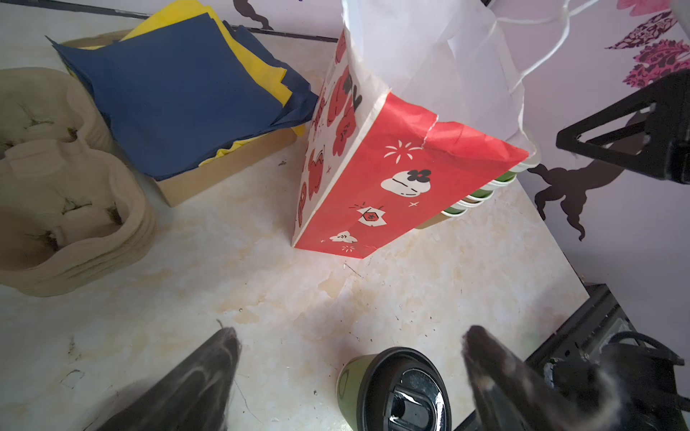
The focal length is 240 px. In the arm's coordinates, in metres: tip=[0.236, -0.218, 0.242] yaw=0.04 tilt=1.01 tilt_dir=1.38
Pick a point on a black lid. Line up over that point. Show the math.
Black lid: pixel (403, 398)
Where the gripper would land: (280, 348)
Gap right in the image ≈ 0.090 m
Gap up in the image ≈ -0.036 m
Image right, in the arm's axes = (cos(yaw), sin(yaw)) = (cos(0.04), sin(0.04)) = (0.999, 0.040)
Image up, in the arm's axes = (-sin(yaw), cos(yaw)) = (-0.040, 0.999)
Move = gap right × image right + gap up × image up = 0.090 × (0.999, 0.040) + (-0.036) × (-0.040, 0.999) = (0.091, -0.032) m
New position = tip + move = (0.236, -0.218) + (0.091, -0.032) = (0.327, -0.250) m
Length of the move = √(0.091² + (-0.032)²) = 0.096 m
Lined up before the move (within 0.02 m)? 0.096 ≥ 0.02, so no
